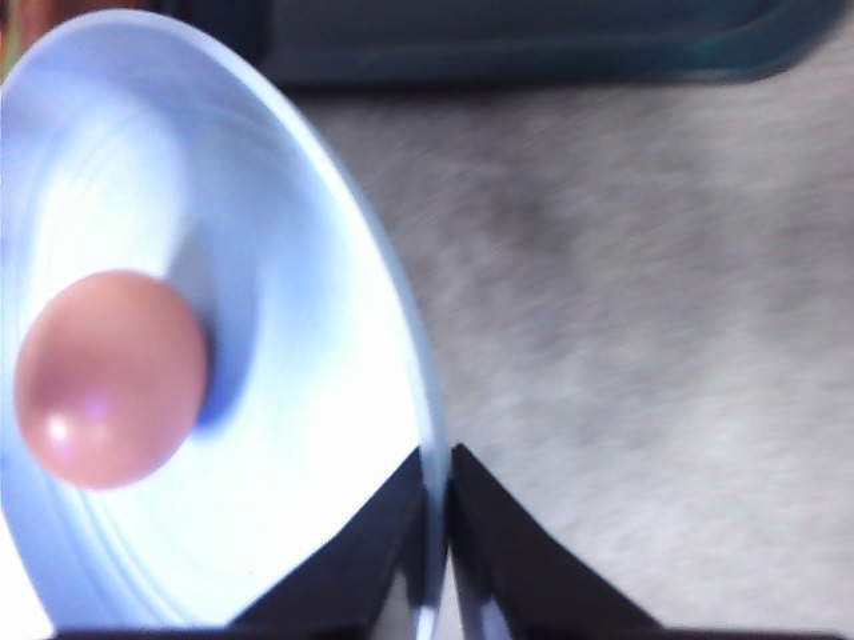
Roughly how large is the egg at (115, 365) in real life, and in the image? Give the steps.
Physical span ~ 5.5 cm
Edges: (69, 482), (151, 278)
Span in pixels = sqrt((151 - 69)**2 + (482 - 278)**2) = 220 px
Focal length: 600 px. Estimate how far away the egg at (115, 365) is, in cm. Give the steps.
Depth = focal length * physical span / span in pixels = 600 * 5.5 / 220 = 15.0 cm
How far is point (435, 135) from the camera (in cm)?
20.3
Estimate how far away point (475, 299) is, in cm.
19.9
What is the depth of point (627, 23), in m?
0.162
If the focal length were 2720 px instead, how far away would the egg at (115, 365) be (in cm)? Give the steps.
Depth = focal length * physical span / span in pixels = 2720 * 5.5 / 220 = 68.0 cm
